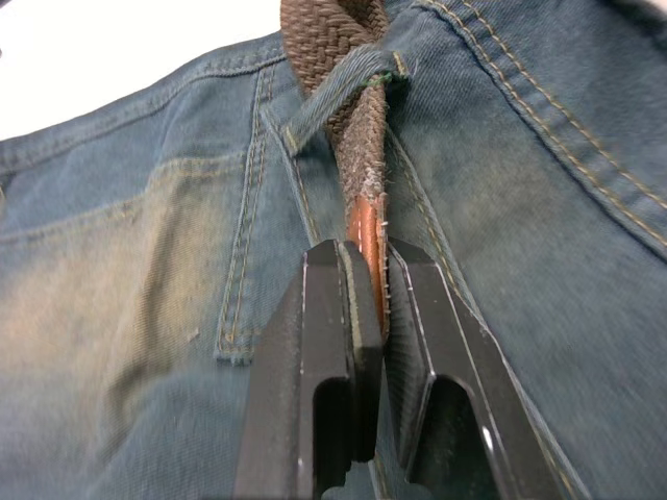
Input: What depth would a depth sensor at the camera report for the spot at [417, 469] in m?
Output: 0.065 m
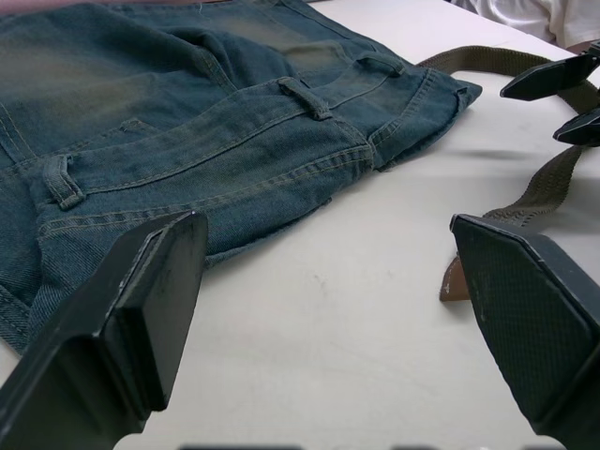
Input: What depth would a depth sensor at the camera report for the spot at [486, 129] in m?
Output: 0.369 m
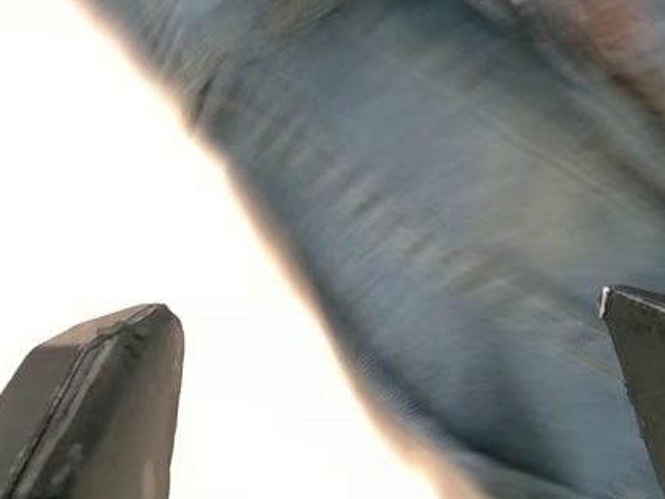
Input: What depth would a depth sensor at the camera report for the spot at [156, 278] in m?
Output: 0.169 m
